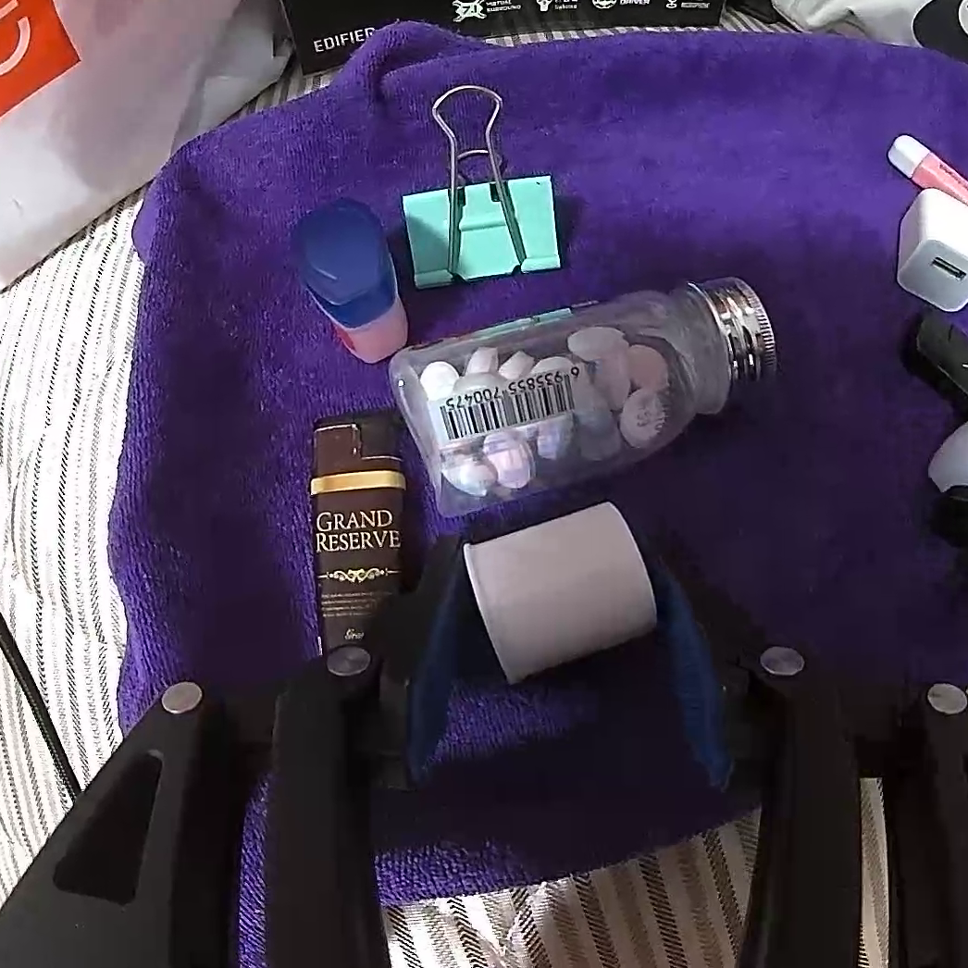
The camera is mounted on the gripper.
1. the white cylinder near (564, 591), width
A grasp on the white cylinder near (564, 591) requires a jaw opening of about 30 millimetres.
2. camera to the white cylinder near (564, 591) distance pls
From where the picture was taken, the white cylinder near (564, 591) is about 97 millimetres away.
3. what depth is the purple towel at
From the lens, the purple towel is about 179 millimetres away.
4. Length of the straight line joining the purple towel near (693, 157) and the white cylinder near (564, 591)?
The distance from the purple towel near (693, 157) to the white cylinder near (564, 591) is 152 millimetres.
